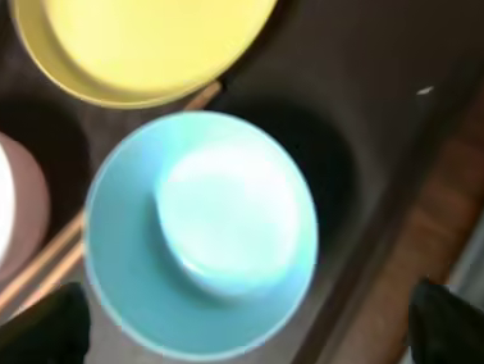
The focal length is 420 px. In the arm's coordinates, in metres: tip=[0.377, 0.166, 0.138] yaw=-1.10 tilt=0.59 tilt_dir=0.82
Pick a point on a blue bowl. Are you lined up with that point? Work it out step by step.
Blue bowl: at (200, 231)
Going straight down, the gripper lands at: (293, 262)
Offset right in the image ≈ -0.059 m
Offset up in the image ≈ 0.014 m
Image right, in the arm's axes = (cos(yaw), sin(yaw)) = (cos(-1.10), sin(-1.10)) = (0.454, -0.891)
Image up, in the arm's axes = (-sin(yaw), cos(yaw)) = (0.891, 0.454)
Move = offset right * image right + offset up * image up = -0.059 * (0.454, -0.891) + 0.014 * (0.891, 0.454) = (-0.014, 0.059) m
Target = tip + move = (0.377, 0.166) + (-0.014, 0.059) = (0.363, 0.225) m
Distance to move = sqrt((-0.014)^2 + 0.059^2) = 0.061 m
Lined up (within 0.02 m)? 0.061 >= 0.02, so no
